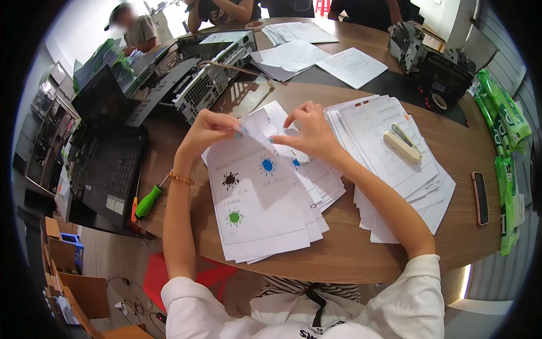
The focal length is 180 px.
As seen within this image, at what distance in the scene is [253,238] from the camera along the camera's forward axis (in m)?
0.26

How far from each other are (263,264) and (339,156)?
8.29 inches

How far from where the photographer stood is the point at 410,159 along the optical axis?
27.1 cm

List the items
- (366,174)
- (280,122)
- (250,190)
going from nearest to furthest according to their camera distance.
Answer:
(366,174), (250,190), (280,122)

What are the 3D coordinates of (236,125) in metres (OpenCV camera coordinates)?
(-0.062, -0.069, 0.248)

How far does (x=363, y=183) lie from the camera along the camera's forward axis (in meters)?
0.23

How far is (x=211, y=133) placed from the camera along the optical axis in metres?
0.25

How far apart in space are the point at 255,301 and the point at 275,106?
49.6 cm

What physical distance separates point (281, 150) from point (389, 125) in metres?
0.24

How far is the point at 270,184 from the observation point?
268mm

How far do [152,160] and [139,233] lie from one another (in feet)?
3.64

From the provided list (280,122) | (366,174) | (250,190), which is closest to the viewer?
(366,174)

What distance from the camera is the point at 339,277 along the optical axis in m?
0.24

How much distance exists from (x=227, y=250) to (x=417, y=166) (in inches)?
15.39

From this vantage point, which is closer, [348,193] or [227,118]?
[227,118]

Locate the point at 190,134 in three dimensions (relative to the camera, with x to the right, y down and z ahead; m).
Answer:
(-0.142, -0.059, 0.252)

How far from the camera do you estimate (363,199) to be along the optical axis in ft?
0.91

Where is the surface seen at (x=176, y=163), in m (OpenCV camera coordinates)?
(-0.166, -0.013, 0.250)

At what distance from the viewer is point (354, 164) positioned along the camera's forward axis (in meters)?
0.24

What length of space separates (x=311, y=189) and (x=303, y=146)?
0.238ft

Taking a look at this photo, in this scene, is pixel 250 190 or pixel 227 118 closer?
pixel 227 118

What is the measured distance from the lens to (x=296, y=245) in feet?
0.81
